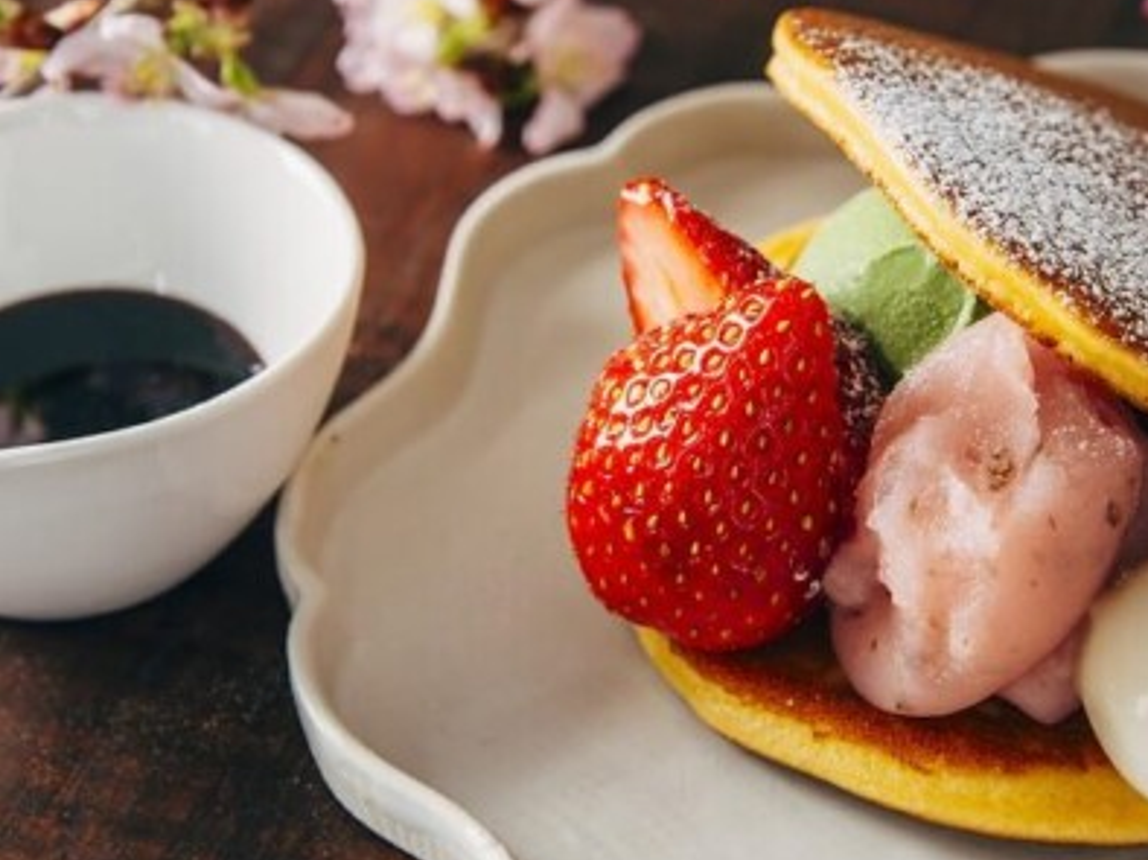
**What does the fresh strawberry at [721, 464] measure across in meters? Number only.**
0.030

